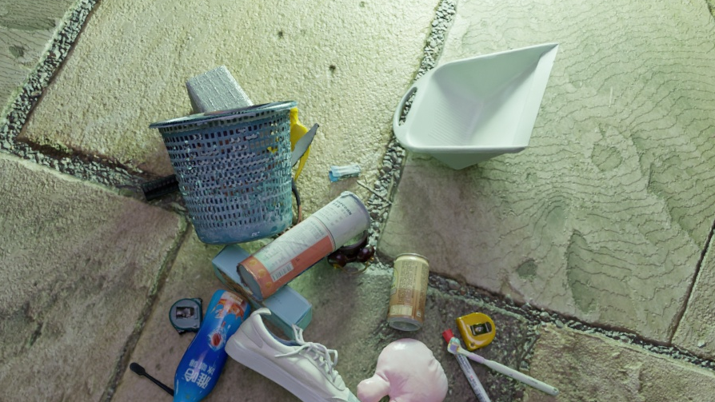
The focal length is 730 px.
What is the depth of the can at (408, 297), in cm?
118.8
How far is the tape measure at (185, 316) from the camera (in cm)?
117.0
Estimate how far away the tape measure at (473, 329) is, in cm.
118.4
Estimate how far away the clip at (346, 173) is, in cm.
129.1
